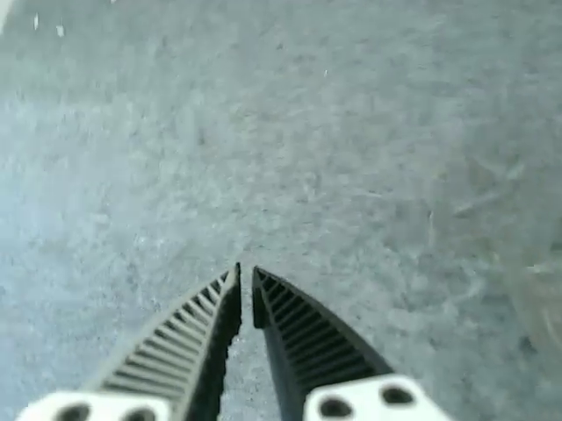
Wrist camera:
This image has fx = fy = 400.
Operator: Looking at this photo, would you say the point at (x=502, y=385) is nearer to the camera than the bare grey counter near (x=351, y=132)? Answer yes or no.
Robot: yes
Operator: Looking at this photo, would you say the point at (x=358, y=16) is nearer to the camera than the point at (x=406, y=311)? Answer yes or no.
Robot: no
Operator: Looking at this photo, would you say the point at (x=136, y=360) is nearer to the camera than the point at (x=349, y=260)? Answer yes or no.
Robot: yes
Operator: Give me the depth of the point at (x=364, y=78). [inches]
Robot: 10.7 inches
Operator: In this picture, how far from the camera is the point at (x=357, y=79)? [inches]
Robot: 10.8 inches
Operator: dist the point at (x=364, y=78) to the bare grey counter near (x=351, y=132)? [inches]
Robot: 1.5 inches
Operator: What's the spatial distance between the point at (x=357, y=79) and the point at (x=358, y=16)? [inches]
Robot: 1.9 inches
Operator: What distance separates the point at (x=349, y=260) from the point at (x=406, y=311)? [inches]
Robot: 1.8 inches
